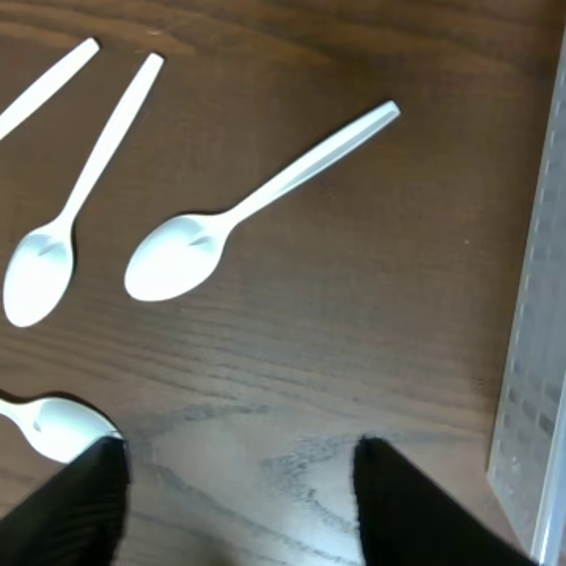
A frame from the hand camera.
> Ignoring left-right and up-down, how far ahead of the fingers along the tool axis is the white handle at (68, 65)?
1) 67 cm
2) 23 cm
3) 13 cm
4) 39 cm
2) 23 cm
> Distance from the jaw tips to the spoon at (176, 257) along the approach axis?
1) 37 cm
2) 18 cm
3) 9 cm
2) 18 cm
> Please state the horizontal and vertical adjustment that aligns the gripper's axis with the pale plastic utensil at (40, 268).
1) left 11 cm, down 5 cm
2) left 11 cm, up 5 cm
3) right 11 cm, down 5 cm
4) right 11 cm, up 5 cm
1) left 11 cm, down 5 cm
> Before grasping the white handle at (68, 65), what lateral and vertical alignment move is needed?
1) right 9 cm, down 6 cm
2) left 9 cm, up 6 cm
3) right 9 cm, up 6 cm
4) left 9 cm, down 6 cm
2) left 9 cm, up 6 cm
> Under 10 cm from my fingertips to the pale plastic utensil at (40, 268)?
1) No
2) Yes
1) No
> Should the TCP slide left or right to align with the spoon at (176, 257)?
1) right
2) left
2) left
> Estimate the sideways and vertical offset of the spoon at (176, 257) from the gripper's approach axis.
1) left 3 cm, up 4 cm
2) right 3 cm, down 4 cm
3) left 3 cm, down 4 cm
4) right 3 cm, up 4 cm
3) left 3 cm, down 4 cm
